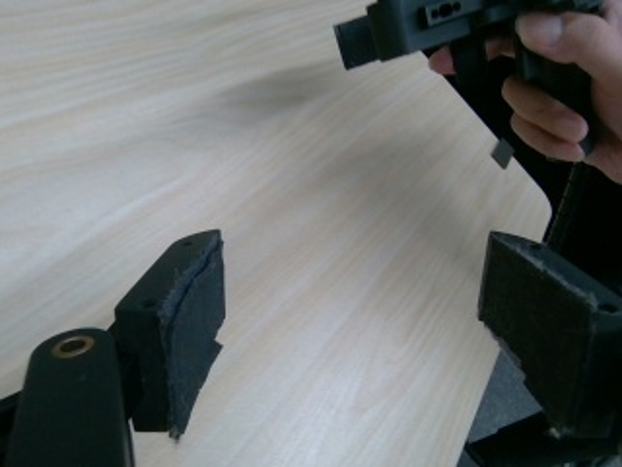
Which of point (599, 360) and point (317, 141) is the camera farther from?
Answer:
Point (317, 141).
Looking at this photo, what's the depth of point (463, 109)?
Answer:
17.5 inches.
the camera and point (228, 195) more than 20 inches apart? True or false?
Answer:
False.
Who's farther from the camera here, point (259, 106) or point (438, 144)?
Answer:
Point (438, 144).
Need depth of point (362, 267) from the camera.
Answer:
10.8 inches.
